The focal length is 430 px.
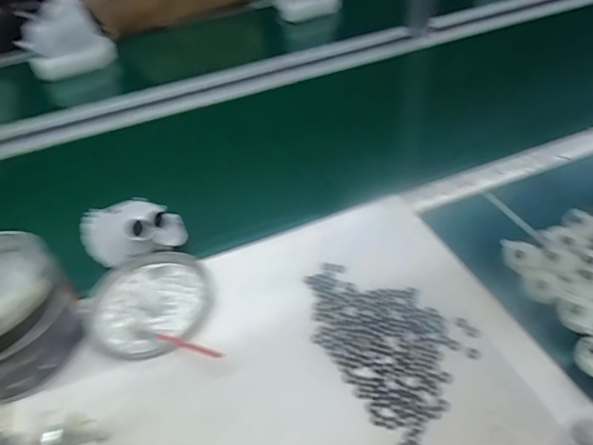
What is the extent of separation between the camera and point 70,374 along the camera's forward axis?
41.1cm

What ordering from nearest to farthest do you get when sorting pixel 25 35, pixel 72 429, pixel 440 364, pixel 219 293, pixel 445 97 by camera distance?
1. pixel 72 429
2. pixel 440 364
3. pixel 219 293
4. pixel 25 35
5. pixel 445 97

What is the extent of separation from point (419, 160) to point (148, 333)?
3.243ft

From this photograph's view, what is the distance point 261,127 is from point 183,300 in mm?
781

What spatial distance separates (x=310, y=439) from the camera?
351 mm

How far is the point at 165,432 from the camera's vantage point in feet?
1.201

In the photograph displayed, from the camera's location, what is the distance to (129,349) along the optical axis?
430 millimetres

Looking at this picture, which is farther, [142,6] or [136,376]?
[142,6]

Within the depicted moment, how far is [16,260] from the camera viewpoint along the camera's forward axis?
460 millimetres

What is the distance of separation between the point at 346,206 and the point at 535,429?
1.019 m

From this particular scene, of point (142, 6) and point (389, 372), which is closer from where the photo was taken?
point (389, 372)

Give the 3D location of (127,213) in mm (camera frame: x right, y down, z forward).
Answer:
(-201, -10, 511)

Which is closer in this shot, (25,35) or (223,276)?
(223,276)

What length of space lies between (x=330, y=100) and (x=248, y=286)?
716 mm

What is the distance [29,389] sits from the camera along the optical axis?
0.400m

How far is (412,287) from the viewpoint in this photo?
0.449 metres

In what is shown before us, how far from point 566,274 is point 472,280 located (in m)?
0.083

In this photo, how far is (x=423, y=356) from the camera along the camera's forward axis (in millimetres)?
395

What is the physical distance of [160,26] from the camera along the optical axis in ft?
3.755

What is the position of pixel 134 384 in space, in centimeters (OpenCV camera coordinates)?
(-15.2, 15.2, 40.1)

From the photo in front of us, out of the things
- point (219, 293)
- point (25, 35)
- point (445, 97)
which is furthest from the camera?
point (445, 97)

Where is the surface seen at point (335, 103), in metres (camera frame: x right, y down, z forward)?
(0.097, -0.298, 1.069)

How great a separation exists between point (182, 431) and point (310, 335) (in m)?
0.141
